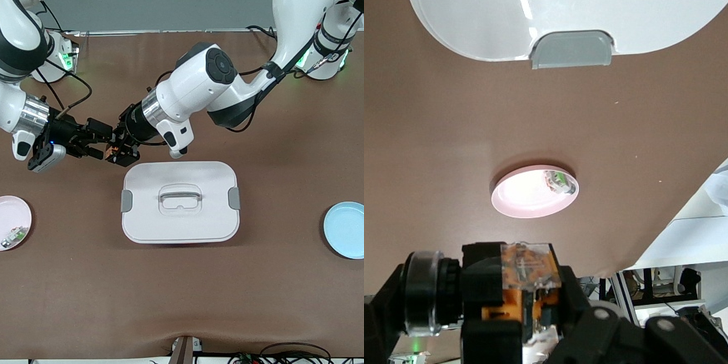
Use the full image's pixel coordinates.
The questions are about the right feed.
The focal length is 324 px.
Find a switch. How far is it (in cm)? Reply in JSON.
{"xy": [528, 277], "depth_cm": 13.0}
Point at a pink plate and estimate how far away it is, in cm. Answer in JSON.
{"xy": [519, 197], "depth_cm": 69.3}
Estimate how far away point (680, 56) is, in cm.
45.1
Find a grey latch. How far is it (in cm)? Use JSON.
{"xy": [570, 48], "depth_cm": 24.8}
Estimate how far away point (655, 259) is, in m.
1.14
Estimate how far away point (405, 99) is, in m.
0.47
